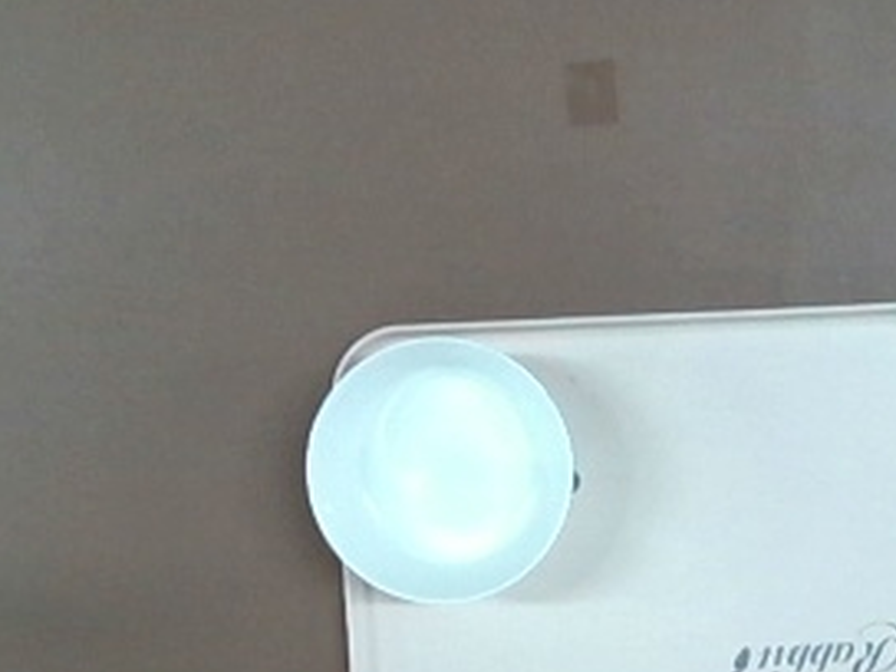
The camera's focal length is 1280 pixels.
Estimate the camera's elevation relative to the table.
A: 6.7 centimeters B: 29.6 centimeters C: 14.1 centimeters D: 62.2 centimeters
D
